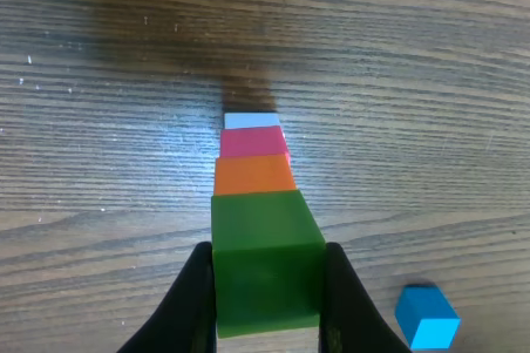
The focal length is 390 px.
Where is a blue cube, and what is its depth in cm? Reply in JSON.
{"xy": [426, 316], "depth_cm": 23.0}
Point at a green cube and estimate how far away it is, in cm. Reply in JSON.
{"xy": [266, 253], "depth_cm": 8.5}
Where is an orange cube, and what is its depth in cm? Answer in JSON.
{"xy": [255, 175], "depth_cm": 11.8}
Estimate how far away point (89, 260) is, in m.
0.214
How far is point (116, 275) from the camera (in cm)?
21.9
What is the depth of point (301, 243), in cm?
8.6
